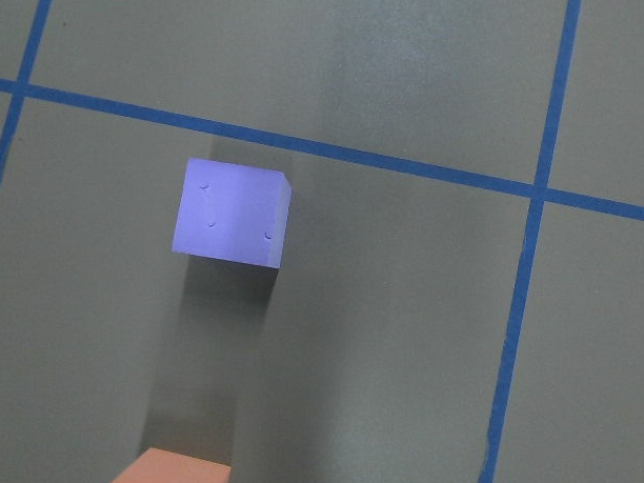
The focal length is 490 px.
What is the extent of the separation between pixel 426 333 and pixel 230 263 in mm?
153

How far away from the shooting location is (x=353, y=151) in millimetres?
366

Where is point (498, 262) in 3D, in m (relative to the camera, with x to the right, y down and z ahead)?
(0.130, 0.015, 0.357)

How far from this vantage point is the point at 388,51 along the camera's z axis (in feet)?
1.218

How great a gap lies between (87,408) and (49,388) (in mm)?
32

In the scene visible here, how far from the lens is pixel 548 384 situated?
34.9 centimetres

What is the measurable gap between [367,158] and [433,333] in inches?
5.44

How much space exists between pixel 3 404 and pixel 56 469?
0.062 meters

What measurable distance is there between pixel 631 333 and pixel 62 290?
41.9cm

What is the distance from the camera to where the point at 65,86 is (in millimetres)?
375

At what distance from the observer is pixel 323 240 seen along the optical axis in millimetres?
361

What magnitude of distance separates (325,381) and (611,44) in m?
0.335

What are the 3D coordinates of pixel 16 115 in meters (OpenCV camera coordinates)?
(-0.236, -0.098, 0.374)

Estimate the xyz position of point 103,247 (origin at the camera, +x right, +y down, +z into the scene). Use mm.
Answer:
(-164, 5, 365)

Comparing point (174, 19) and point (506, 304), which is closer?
point (506, 304)

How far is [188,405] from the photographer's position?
1.163 ft

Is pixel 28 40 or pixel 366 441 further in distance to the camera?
pixel 28 40

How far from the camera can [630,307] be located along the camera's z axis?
352 millimetres

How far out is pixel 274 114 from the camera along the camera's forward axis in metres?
0.370

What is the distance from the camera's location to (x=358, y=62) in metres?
0.371
